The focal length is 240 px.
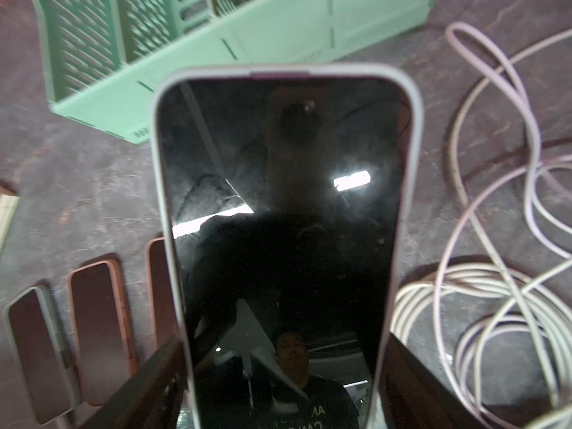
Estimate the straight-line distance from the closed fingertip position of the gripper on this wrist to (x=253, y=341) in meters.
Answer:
0.01

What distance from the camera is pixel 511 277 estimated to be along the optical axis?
176mm

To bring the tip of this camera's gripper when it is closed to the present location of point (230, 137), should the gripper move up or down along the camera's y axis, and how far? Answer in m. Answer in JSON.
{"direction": "up", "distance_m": 0.071}

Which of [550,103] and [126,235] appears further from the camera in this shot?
[126,235]

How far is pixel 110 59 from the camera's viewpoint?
27.0 centimetres

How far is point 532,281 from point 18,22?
27.27 inches

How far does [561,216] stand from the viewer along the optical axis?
0.619ft

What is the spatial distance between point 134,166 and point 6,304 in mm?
275

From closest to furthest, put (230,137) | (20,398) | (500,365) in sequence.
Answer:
(230,137), (500,365), (20,398)

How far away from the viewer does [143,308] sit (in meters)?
0.27

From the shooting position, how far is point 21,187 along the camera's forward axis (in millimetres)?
334

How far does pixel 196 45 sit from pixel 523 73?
0.857 feet

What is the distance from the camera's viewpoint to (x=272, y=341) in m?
0.09

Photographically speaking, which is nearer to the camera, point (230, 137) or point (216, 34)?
point (230, 137)

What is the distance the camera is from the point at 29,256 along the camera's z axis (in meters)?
0.32

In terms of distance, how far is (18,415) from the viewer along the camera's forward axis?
0.31m

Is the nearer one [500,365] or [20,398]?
[500,365]

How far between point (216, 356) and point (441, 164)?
0.22 m

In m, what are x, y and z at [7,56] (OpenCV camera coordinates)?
(-0.435, -0.230, 0.355)

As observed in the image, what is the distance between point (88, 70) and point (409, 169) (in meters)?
0.32

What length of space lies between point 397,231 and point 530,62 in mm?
234

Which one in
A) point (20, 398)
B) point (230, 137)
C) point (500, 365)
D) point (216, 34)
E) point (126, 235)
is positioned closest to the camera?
point (230, 137)

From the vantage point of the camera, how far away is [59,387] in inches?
11.39

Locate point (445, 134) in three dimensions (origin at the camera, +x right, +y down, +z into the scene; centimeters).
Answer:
(13.7, -6.4, 21.2)

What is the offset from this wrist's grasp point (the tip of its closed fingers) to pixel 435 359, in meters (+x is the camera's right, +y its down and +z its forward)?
(0.125, 0.062, 0.109)

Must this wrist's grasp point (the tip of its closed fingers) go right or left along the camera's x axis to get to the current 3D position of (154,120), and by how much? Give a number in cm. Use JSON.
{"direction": "left", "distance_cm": 3.7}

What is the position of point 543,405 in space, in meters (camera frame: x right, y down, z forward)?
(0.190, 0.132, 0.187)
